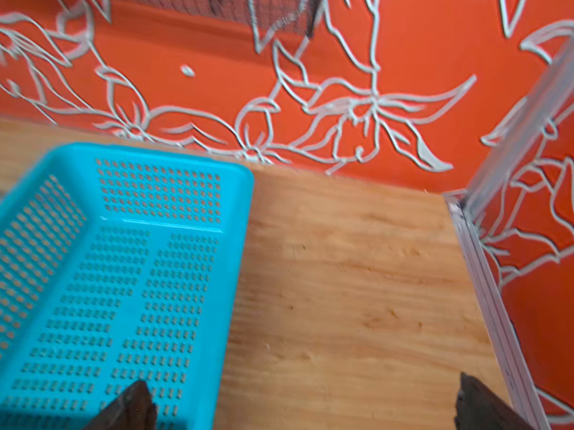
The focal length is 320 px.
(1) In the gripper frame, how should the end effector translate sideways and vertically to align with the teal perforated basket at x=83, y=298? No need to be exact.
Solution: 27 centimeters left, 18 centimeters down
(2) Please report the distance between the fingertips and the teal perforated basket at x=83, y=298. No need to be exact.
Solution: 41 centimeters
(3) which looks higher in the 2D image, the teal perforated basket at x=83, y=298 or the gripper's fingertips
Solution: the teal perforated basket at x=83, y=298
